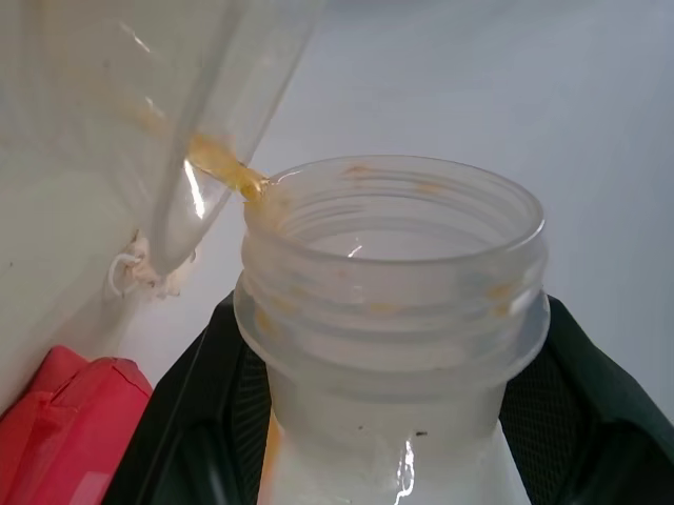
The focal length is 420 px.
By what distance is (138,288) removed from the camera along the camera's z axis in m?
0.559

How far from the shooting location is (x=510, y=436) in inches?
3.05

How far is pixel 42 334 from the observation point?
0.402 m

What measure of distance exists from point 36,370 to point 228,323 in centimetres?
46.4

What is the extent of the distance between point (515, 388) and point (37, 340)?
455mm

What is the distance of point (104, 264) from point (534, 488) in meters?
0.516

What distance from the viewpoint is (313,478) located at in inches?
3.25

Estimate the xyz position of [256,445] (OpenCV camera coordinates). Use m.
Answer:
(-0.012, 0.032, 0.070)

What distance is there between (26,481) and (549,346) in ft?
1.563

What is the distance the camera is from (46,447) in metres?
0.387

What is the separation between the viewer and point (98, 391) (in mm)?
426

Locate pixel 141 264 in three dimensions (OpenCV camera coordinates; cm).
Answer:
(-24.8, 1.4, 54.8)

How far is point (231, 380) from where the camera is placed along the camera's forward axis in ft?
0.205

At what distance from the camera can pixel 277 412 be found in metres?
0.076

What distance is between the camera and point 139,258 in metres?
0.546

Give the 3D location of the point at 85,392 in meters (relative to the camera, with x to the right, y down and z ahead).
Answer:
(-0.244, 0.139, 0.413)
